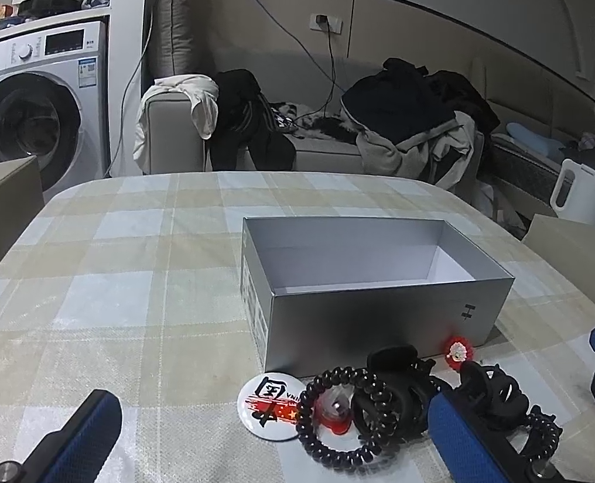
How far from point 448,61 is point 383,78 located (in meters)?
0.899

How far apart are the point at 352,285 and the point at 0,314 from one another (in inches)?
11.93

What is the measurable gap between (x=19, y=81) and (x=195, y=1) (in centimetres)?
96.3

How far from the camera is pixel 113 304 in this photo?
25.0 centimetres

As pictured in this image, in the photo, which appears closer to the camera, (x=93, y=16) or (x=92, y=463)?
(x=92, y=463)

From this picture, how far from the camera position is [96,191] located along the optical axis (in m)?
0.469

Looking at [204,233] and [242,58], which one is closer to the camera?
[204,233]

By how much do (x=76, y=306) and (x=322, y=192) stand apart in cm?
38.0

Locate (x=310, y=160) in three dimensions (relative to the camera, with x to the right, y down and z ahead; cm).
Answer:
(4.7, -28.0, 122.6)

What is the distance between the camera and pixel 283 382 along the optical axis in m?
0.195

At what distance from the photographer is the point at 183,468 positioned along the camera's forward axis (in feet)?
0.471

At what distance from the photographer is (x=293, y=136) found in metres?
1.337

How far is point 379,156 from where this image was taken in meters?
1.260

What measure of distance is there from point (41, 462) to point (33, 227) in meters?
0.404

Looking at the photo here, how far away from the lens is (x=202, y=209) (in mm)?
434

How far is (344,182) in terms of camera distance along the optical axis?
59.9cm

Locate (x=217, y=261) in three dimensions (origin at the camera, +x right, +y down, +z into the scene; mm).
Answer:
(-73, 18, 325)

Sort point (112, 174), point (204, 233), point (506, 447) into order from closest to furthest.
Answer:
point (506, 447), point (204, 233), point (112, 174)

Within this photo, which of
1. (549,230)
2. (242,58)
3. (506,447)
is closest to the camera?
(506,447)

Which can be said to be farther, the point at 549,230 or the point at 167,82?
the point at 167,82

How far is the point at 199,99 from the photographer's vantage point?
1.022 meters

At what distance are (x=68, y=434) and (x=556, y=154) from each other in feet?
8.125

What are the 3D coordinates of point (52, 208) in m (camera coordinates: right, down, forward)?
(-0.330, -0.057, 0.410)
